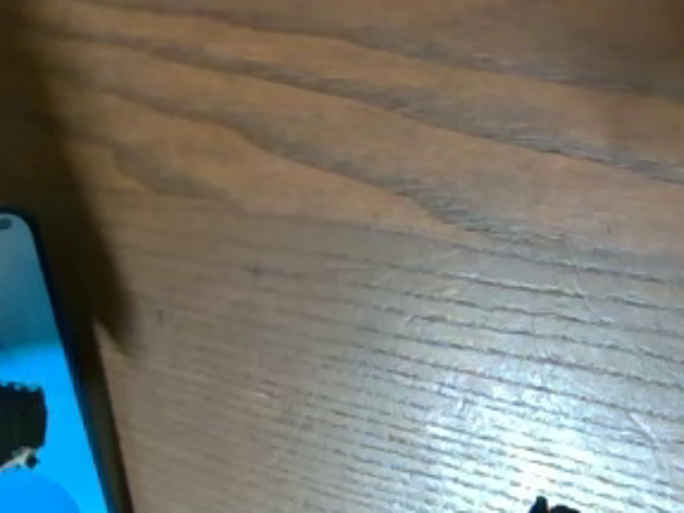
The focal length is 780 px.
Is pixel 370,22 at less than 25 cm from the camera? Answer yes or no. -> yes
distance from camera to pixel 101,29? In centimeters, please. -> about 21.4 cm
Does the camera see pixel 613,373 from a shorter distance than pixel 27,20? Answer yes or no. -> yes
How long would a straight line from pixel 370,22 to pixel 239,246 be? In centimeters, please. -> about 6.7 cm
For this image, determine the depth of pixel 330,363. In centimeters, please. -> about 20.2 cm
